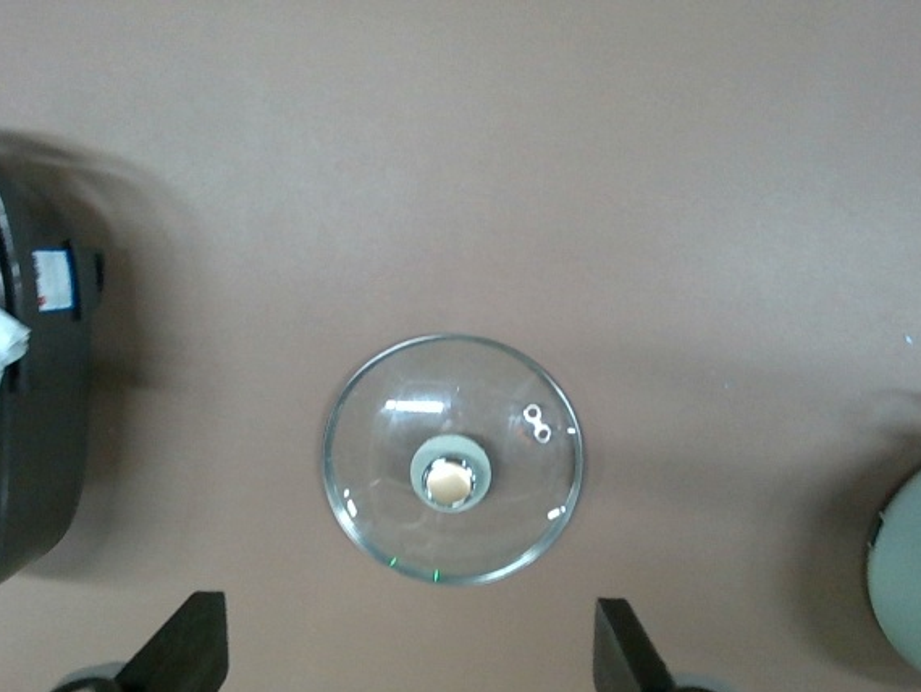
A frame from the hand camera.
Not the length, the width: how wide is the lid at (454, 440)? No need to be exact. 24 centimeters
